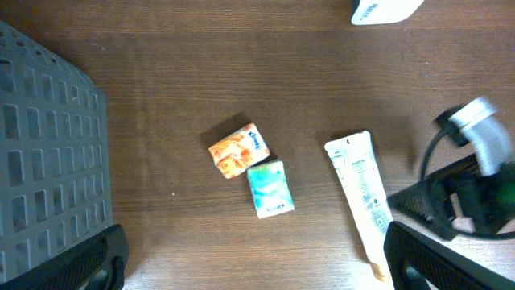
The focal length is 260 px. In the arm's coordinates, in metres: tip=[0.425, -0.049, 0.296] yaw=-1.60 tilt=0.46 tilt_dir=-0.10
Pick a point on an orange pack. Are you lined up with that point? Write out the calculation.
Orange pack: pixel (240, 150)
Going straight down, the gripper lands at: (251, 169)
Offset right in the picture ≈ -0.016 m
Offset up in the picture ≈ 0.028 m
Picture right, in the arm's axes = (cos(yaw), sin(yaw)) = (cos(-1.60), sin(-1.60)) = (-0.029, -1.000)
Picture up, in the arm's axes = (-sin(yaw), cos(yaw)) = (1.000, -0.029)
Move = offset right * picture right + offset up * picture up = -0.016 * (-0.029, -1.000) + 0.028 * (1.000, -0.029) = (0.028, 0.015) m
Target = tip + move = (0.425, -0.049) + (0.028, 0.015) = (0.453, -0.034) m
Distance to move = sqrt(0.028^2 + 0.015^2) = 0.032 m
Lined up (within 0.02 m)? 0.032 >= 0.02, so no
